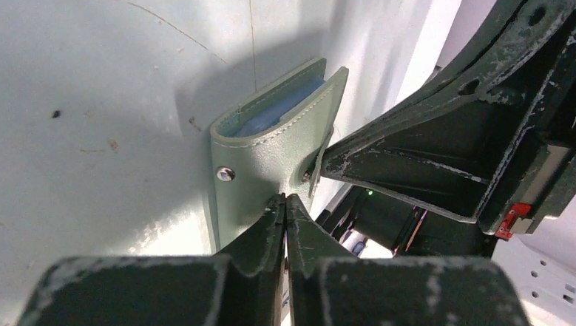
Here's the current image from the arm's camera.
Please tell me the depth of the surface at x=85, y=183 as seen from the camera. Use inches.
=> about 3.0 inches
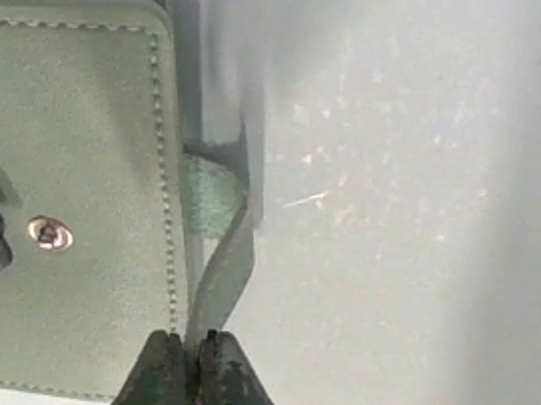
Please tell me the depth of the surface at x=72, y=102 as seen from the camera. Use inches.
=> about 5.5 inches
